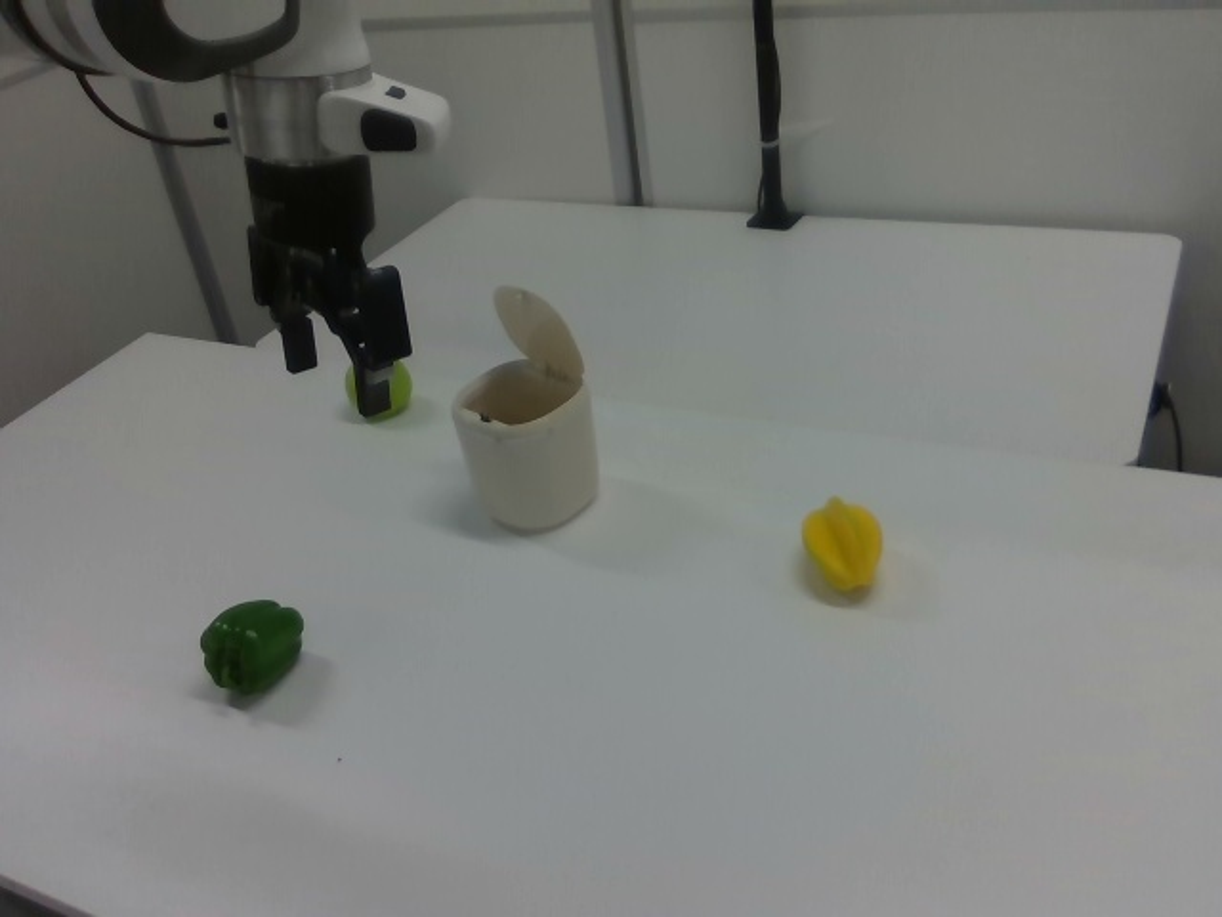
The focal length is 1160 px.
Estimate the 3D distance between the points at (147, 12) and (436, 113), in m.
0.176
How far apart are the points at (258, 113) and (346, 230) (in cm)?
8.5
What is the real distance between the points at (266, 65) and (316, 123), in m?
0.040
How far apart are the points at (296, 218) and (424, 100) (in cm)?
10.5
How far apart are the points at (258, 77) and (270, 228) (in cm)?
9.2
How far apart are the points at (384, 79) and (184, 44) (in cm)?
15.3
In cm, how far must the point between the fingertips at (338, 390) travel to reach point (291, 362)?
4.6
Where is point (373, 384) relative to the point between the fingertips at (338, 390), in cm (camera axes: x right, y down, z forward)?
3.4, -0.1, -5.2
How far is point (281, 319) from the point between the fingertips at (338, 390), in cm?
6.2
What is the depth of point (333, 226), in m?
0.709
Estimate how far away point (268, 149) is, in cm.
67.6
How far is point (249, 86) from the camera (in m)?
0.660
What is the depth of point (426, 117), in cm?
67.9
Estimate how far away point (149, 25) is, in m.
0.568
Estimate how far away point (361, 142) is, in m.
0.681
